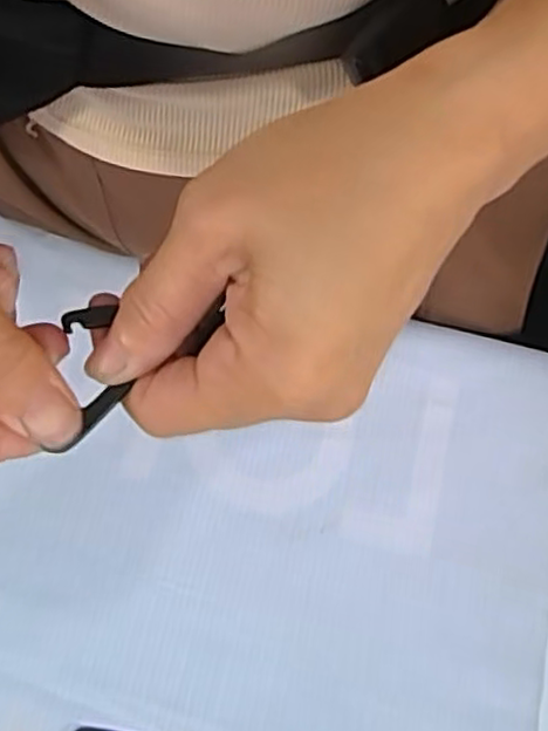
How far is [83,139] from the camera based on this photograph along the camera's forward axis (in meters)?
0.307

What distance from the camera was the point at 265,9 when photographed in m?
0.245

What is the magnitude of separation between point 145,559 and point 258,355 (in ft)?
0.793

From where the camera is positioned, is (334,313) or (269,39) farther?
(269,39)

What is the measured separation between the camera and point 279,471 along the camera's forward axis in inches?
16.43

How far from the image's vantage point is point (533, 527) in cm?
42.2

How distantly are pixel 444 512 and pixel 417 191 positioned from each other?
10.46 inches

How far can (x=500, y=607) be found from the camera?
0.407m

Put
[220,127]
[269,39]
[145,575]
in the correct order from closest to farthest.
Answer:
[269,39], [220,127], [145,575]

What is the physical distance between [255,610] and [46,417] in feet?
0.764

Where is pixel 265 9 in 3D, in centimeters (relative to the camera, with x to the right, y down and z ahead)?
(-0.3, -11.3, 24.5)

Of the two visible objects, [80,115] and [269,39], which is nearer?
[269,39]

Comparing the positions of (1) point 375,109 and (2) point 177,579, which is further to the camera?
(2) point 177,579

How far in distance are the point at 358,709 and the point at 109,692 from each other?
0.120 metres

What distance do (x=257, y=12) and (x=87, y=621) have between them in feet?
0.946

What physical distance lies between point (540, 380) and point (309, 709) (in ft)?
0.687

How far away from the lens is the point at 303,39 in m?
0.259

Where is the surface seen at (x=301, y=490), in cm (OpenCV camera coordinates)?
(1.4, 6.5, 41.5)

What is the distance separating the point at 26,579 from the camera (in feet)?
1.266

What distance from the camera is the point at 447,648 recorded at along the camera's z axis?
1.308 ft

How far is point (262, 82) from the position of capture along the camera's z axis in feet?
0.879

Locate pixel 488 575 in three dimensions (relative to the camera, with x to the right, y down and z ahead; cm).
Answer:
(10.7, 10.5, 41.0)

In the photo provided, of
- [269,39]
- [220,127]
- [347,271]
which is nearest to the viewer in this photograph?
[347,271]
